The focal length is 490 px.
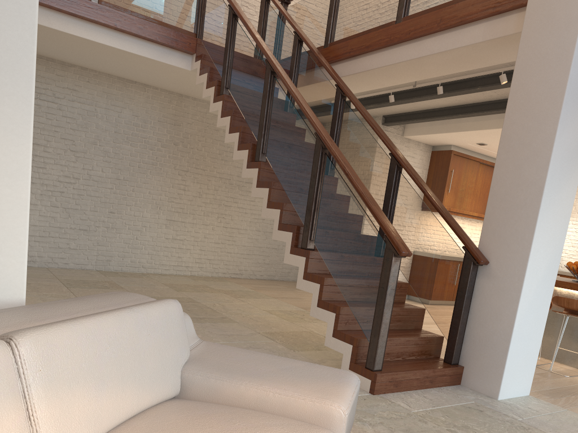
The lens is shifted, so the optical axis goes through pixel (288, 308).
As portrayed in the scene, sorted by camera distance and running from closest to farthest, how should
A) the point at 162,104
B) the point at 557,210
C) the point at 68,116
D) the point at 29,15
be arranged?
the point at 29,15, the point at 557,210, the point at 68,116, the point at 162,104

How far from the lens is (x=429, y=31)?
4.61 meters

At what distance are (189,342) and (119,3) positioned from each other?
5.27 m

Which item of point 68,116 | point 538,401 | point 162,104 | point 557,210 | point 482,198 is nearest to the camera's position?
point 557,210

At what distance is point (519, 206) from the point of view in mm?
3701

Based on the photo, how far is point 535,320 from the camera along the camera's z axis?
3.87 metres

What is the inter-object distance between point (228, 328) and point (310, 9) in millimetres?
4337

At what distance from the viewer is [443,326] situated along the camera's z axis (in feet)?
13.7

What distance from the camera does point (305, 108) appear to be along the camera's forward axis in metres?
4.29

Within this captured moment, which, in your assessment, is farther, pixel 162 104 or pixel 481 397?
pixel 162 104

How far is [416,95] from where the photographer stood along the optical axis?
20.9ft

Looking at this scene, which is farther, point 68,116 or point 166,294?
point 68,116

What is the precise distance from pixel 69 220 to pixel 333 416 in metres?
6.56

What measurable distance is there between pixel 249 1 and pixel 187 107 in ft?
6.68

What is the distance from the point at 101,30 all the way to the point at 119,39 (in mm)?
215

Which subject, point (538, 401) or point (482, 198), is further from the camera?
point (482, 198)

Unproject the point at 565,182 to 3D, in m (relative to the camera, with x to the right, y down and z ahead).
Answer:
(2.07, -0.94, 3.68)

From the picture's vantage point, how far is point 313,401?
6.22 feet

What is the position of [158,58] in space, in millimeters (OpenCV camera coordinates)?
(-1611, -3095, 6091)

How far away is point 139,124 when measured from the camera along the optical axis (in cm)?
747

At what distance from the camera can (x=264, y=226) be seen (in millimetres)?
9059

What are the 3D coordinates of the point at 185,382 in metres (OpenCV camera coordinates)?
(-0.42, 0.31, 2.02)

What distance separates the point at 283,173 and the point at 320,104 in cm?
152
